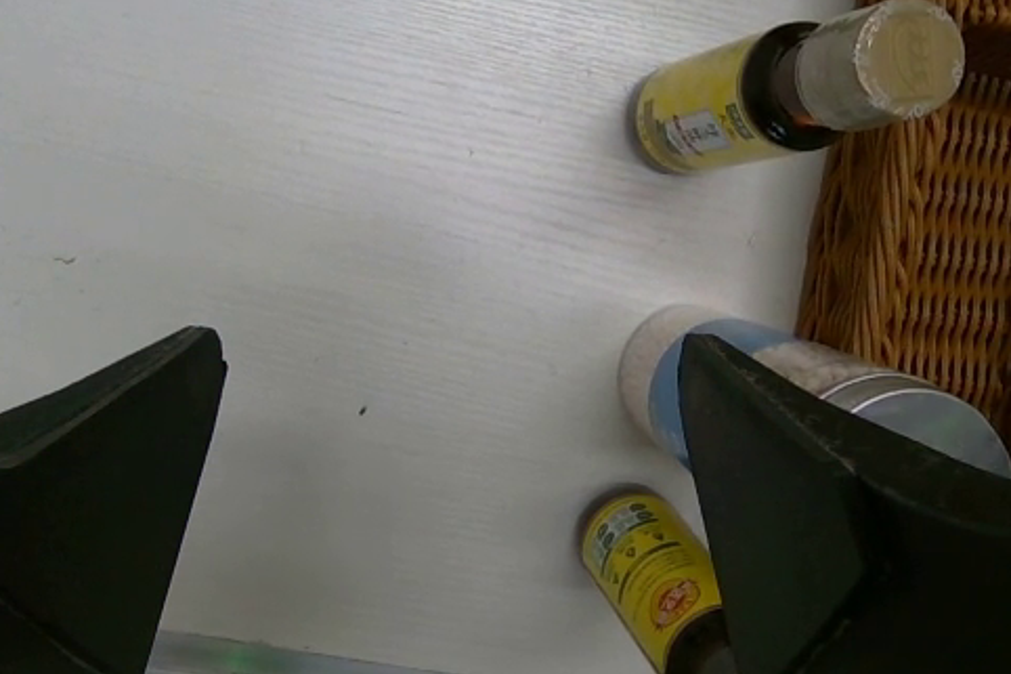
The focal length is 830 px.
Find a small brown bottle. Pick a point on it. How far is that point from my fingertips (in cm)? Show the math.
Where the fingertips would meet: at (445, 350), depth ≈ 14.9 cm
Small brown bottle: at (772, 93), depth ≈ 22.3 cm
Forward = object depth - fingertip depth = 22.3 - 14.9 = 7.4 cm
Right of the fingertips ≈ 8.6 cm
Down from the fingertips ≈ -6.1 cm
Distance = √(forward² + right² + down²) = √(7.4² + 8.6² + (-6.1)²) = 12.9 cm
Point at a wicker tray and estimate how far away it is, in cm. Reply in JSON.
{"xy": [986, 234], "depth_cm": 34.7}
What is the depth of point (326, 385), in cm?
32.6
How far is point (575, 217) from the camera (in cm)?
33.3
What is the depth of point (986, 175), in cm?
34.6
